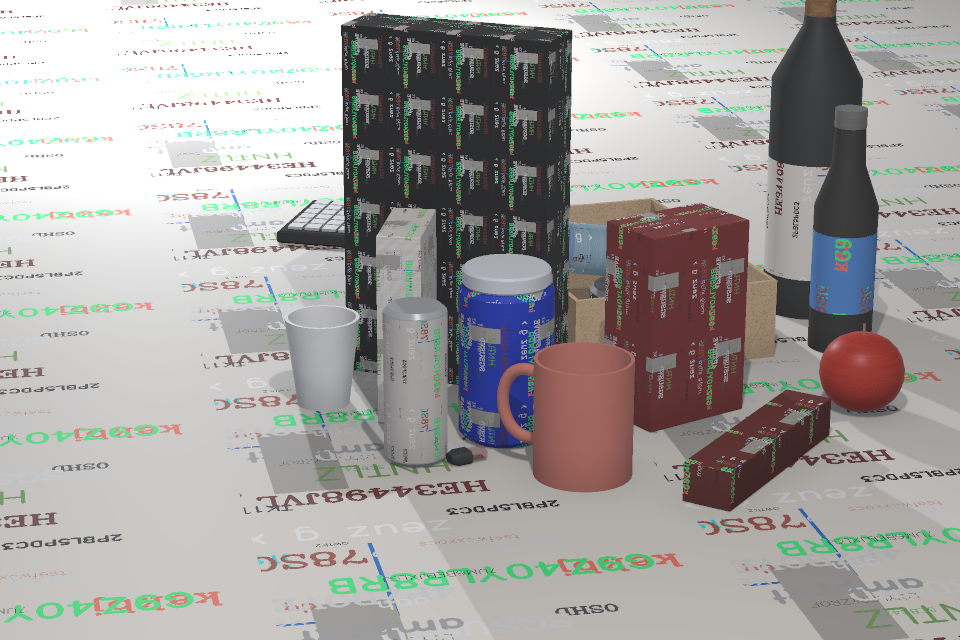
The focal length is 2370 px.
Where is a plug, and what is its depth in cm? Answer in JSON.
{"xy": [466, 455], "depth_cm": 196.3}
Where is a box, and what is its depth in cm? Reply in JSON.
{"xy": [679, 310], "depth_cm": 202.0}
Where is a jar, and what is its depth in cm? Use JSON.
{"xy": [500, 341], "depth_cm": 196.7}
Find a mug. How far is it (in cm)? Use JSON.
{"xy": [577, 415], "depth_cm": 189.2}
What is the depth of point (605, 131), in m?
3.050
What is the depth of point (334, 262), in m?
2.507
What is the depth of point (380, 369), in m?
2.041
